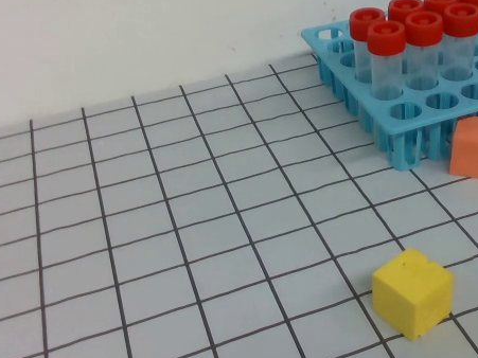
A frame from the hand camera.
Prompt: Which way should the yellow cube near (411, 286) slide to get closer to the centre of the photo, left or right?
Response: left

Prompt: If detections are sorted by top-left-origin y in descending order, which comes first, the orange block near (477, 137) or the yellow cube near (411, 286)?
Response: the yellow cube

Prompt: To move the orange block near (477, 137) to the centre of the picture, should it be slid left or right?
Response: left

